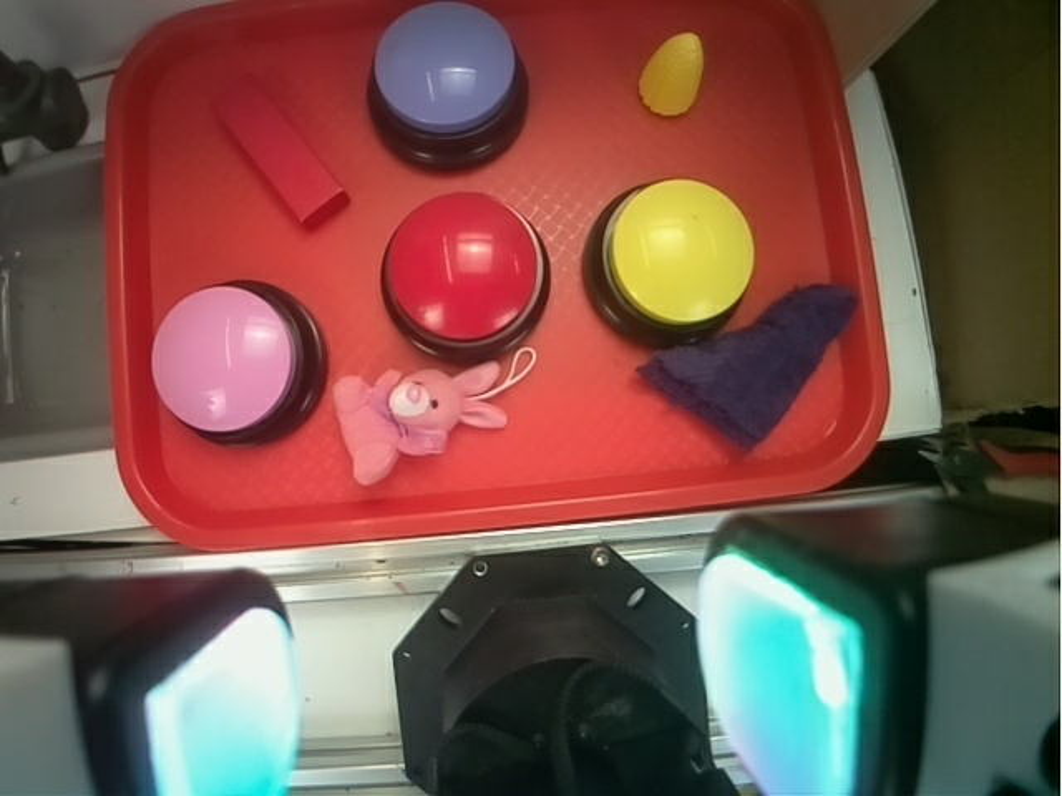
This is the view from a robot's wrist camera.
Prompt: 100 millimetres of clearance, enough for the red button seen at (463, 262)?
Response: yep

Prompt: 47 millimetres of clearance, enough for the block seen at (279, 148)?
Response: yep

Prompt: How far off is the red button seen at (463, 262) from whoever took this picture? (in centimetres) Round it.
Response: 26

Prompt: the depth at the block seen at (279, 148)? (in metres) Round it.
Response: 0.28

